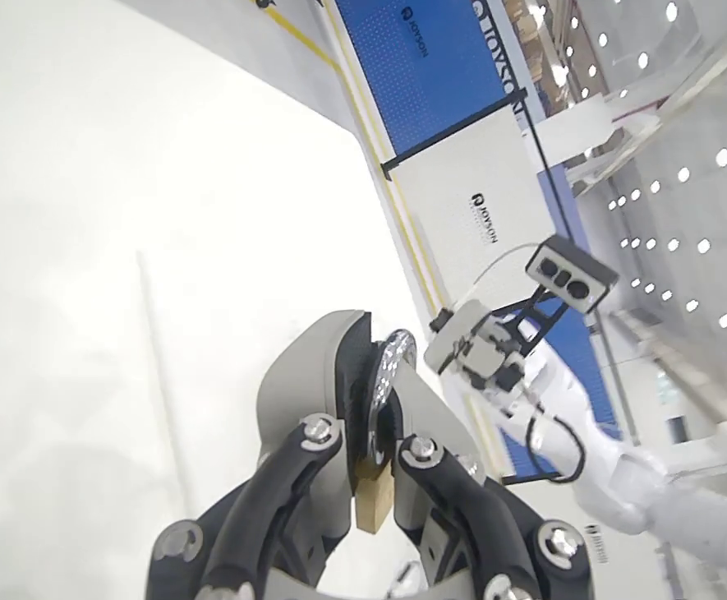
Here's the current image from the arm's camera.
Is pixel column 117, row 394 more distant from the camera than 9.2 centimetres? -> yes
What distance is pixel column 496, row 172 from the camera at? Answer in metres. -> about 2.97 metres
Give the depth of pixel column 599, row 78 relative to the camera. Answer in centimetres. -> about 639 centimetres
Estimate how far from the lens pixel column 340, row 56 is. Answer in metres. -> about 3.19 metres
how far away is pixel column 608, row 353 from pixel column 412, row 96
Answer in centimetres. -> about 245 centimetres
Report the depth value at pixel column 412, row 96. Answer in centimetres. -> about 311 centimetres
